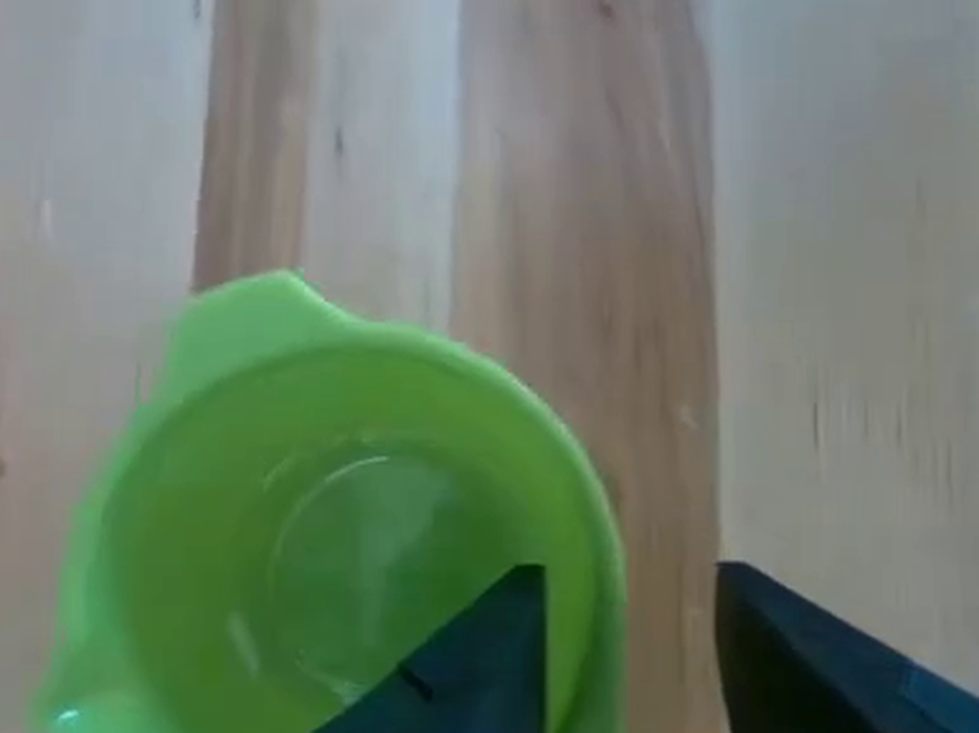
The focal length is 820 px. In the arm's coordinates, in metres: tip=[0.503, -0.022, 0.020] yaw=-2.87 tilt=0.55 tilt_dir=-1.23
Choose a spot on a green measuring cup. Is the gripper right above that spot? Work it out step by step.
Green measuring cup: pixel (336, 587)
Spot straight below the gripper: (636, 599)
Offset right in the picture ≈ -0.046 m
Offset up in the picture ≈ 0.001 m
Picture right, in the arm's axes = (cos(yaw), sin(yaw)) = (cos(-2.87), sin(-2.87)) = (-0.963, -0.268)
Picture up, in the arm's axes = (-sin(yaw), cos(yaw)) = (0.268, -0.963)
Move = offset right × picture right + offset up × picture up = -0.046 × (-0.963, -0.268) + 0.001 × (0.268, -0.963) = (0.045, 0.011) m
New position = tip + move = (0.503, -0.022) + (0.045, 0.011) = (0.548, -0.011) m
Length of the move = √(0.045² + 0.011²) = 0.046 m
Lined up (within 0.02 m)? 0.046 ≥ 0.02, so no
